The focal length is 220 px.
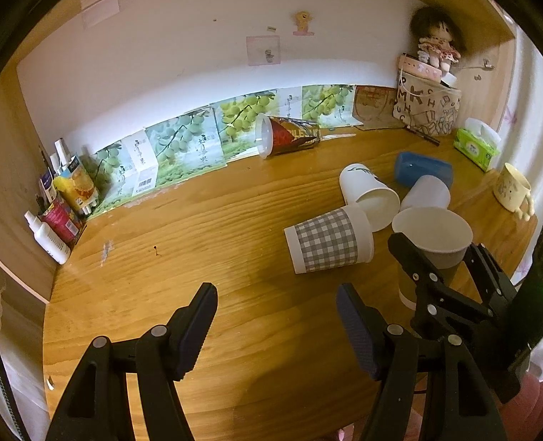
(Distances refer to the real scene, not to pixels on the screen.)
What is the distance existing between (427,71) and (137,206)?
2.428 feet

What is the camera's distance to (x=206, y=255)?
0.274 m

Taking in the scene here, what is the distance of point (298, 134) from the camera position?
1.233 feet

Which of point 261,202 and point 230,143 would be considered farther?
point 230,143

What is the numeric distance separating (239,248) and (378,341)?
0.228 m

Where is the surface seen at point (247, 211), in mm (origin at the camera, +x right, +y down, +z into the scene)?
(-35, -13, 321)

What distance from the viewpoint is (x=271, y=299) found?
228mm

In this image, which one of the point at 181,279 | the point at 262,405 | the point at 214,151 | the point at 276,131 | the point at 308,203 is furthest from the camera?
the point at 214,151

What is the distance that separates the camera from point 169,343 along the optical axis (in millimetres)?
65

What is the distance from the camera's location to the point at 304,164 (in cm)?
39.1

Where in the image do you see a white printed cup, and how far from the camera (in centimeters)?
[371, 198], 24.0 centimeters

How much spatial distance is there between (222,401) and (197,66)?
0.521 m

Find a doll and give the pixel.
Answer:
[441,50]

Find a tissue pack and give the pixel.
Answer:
(476, 148)

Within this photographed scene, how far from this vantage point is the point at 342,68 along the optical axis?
0.420 metres

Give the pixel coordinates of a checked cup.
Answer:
[328,241]

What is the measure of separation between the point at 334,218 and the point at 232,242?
0.137 meters

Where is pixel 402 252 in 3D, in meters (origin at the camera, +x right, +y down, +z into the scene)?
(0.093, 0.022, 0.134)

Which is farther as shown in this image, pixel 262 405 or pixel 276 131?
pixel 276 131

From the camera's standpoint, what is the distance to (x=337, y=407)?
0.141 m

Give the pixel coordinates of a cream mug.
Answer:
[512,191]

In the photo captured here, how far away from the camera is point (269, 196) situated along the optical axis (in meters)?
0.339
